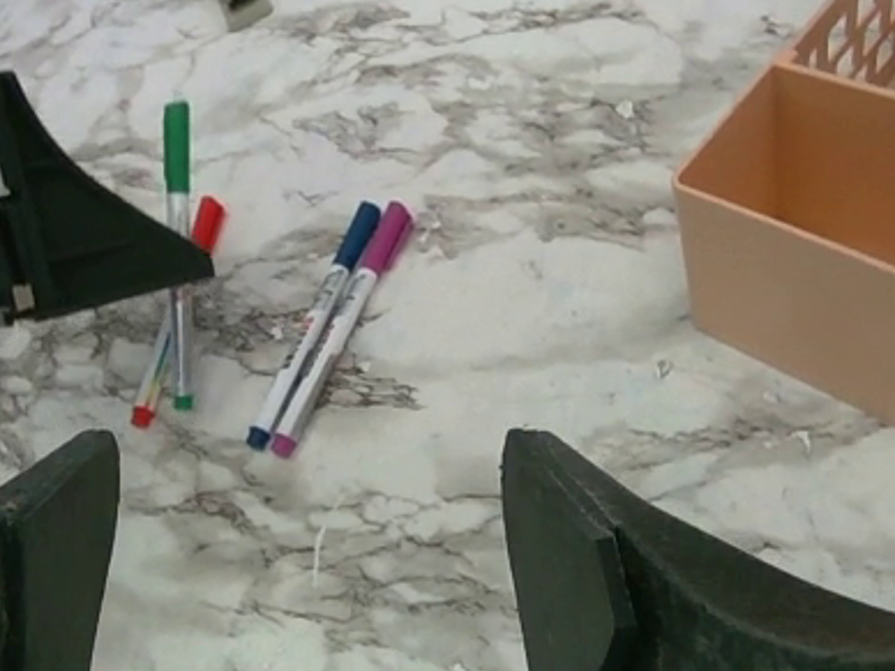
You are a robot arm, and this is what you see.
TCP lateral offset to the peach organizer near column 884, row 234: right 20.7 cm
gripper advance to level with the green-capped pen near column 176, row 114: 26.6 cm
sideways move to the purple-capped pen near column 397, row 222: right 3.3 cm
the purple-capped pen near column 397, row 222 distance to camera: 45.0 cm
forward fingertip travel left to the peach organizer: 15.8 cm
